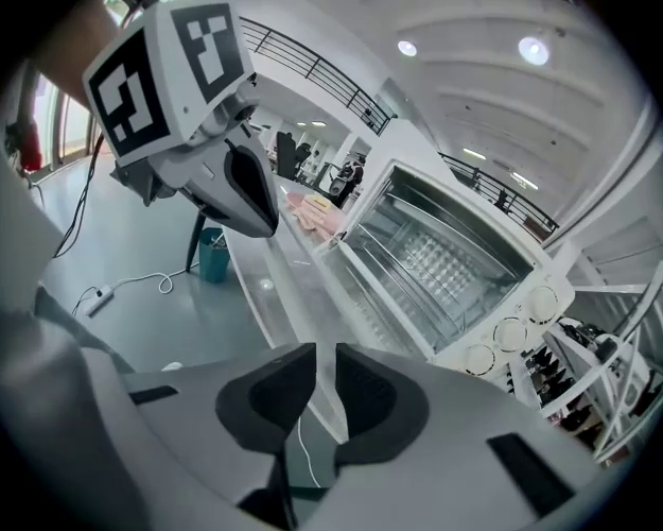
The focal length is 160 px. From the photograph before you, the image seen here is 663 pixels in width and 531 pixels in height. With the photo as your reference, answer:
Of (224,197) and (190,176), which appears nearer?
(190,176)

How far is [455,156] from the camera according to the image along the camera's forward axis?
412.6 centimetres

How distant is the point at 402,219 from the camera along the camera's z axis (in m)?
0.458

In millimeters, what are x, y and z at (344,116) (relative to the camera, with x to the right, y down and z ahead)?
(374, -4171, 3479)

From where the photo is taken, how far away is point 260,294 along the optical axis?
0.608ft

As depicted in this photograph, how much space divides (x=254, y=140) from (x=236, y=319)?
39.40 inches

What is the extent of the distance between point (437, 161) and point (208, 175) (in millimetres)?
4601

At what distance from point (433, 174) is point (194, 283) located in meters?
1.268

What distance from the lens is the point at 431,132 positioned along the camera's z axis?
407.0cm

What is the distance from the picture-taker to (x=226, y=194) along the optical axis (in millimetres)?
92

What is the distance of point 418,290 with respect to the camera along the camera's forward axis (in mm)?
447

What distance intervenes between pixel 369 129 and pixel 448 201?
5.602m

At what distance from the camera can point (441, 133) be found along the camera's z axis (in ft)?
13.029

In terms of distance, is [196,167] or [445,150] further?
[445,150]

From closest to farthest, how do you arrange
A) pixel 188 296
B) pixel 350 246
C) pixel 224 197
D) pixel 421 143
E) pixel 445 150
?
1. pixel 224 197
2. pixel 350 246
3. pixel 188 296
4. pixel 421 143
5. pixel 445 150

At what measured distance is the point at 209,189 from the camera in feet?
0.263

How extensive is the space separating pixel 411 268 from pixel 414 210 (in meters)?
0.244

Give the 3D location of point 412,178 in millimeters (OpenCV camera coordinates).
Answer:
(166, -177, 284)

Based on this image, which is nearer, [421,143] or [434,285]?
[434,285]

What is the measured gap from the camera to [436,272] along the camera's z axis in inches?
16.65

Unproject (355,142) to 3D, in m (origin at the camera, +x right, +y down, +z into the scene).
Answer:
(0.794, -3.917, 4.328)

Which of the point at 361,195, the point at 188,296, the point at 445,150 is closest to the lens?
the point at 361,195

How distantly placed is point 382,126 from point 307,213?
591.4 centimetres
